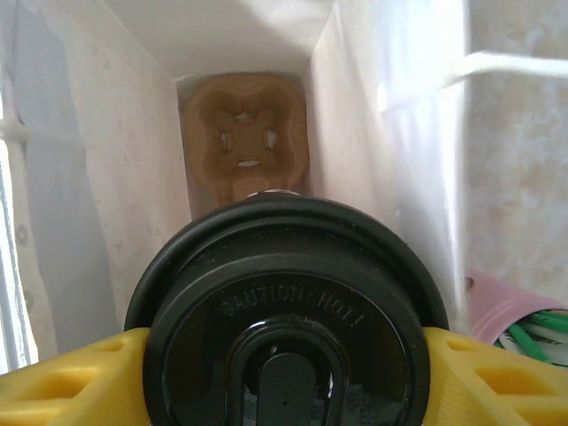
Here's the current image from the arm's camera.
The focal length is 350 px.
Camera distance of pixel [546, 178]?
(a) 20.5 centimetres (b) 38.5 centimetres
(b)

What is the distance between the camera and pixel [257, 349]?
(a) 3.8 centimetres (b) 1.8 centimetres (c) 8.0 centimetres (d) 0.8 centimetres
(c)

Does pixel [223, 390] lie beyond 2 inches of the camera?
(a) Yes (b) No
(a)

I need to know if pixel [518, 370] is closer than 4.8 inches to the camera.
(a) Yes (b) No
(a)

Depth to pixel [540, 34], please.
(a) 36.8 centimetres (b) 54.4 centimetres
(a)

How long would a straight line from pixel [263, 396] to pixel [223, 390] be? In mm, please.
10 millimetres

